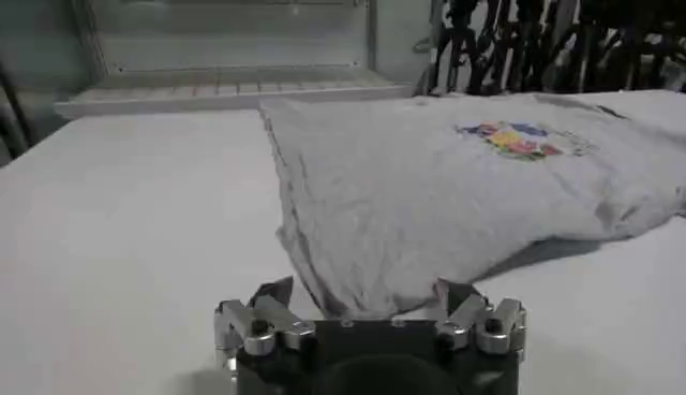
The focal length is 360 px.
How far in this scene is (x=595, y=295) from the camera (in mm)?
232

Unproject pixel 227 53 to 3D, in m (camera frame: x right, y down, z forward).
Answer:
(-0.401, -0.513, 1.214)

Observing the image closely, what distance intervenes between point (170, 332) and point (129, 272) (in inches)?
2.80

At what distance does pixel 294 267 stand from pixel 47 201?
10.05 inches

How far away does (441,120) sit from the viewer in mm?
549

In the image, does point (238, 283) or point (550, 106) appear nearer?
point (238, 283)

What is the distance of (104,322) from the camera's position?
0.674ft

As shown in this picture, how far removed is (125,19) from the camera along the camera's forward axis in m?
1.094

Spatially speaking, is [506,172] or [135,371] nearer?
[135,371]

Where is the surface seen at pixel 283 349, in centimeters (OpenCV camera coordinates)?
(-2.2, 5.3, 12.8)

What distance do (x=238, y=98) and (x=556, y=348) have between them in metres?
0.917

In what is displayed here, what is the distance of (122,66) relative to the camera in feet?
3.755

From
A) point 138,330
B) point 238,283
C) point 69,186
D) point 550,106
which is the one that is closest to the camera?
point 138,330

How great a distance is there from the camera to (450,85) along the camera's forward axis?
3.875ft

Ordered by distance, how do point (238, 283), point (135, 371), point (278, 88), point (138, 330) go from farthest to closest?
1. point (278, 88)
2. point (238, 283)
3. point (138, 330)
4. point (135, 371)

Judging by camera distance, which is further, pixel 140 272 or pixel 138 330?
pixel 140 272

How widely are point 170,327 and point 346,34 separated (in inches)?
50.48

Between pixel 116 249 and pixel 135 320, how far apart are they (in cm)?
8.3

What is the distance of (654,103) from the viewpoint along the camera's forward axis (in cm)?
70.1

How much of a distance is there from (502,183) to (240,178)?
0.273 m

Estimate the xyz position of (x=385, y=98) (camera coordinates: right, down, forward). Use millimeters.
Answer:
(119, -300, 1023)

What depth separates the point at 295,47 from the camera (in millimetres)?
1262

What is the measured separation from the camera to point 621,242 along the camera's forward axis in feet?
0.936
